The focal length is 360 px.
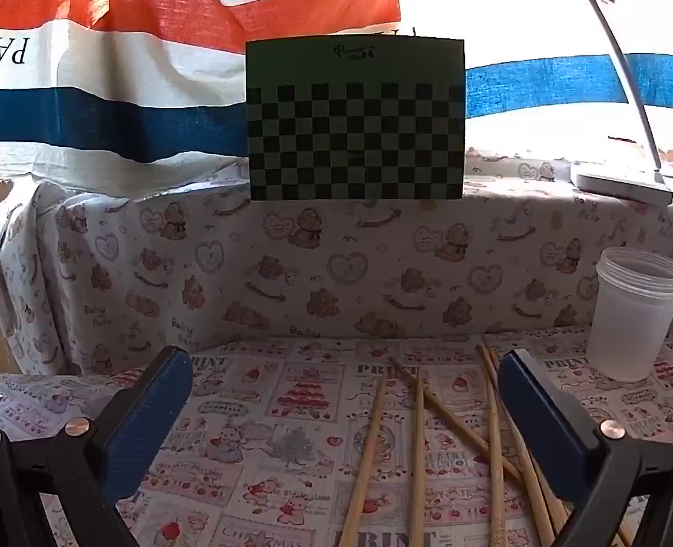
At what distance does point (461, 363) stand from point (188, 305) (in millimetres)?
269

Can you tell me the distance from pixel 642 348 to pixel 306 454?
0.29 meters

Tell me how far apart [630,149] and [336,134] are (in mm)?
422

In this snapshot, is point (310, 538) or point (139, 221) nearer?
point (310, 538)

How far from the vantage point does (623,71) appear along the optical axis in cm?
26.1

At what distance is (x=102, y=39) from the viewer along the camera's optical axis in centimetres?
26.6

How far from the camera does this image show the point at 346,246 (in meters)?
0.32

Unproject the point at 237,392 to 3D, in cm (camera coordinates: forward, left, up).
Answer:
(27.8, 8.1, -9.9)

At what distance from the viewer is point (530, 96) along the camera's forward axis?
36.0 cm

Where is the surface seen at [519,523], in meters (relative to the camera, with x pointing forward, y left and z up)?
(0.149, -0.101, -0.144)

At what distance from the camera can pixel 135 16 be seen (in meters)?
0.24

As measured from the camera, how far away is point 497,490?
0.17 meters

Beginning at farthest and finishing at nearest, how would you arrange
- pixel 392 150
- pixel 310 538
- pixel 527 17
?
pixel 527 17, pixel 392 150, pixel 310 538

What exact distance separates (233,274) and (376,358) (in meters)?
0.15

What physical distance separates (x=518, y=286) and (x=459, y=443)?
18.0 cm

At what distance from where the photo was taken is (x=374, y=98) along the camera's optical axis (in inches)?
9.82

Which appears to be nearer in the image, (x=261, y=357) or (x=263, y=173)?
(x=263, y=173)

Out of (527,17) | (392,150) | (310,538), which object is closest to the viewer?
(310,538)

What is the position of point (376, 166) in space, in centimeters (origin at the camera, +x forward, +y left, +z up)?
(27.2, -3.1, 8.3)

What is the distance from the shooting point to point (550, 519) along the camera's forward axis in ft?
0.47

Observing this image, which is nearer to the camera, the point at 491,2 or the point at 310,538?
the point at 310,538

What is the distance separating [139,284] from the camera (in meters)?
0.35

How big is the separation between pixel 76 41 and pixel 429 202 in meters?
0.40
